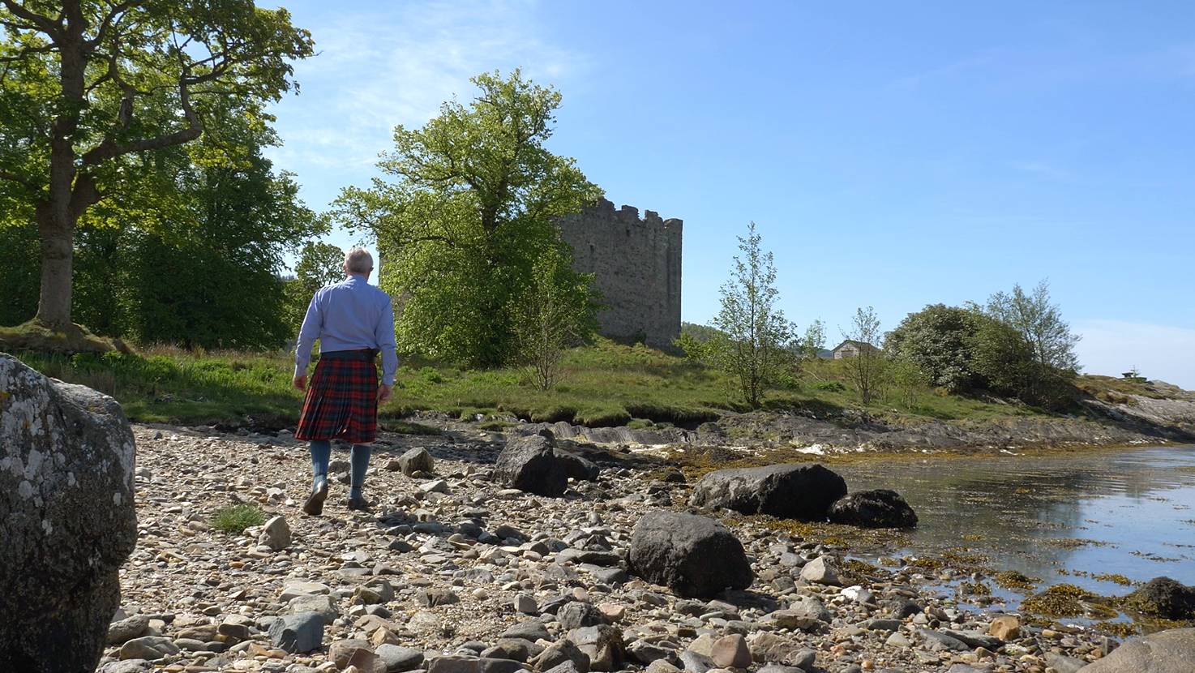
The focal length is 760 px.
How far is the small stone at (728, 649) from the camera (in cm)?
410.2
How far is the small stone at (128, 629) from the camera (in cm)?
360.7
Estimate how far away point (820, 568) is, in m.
6.332
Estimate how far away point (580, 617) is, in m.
4.445
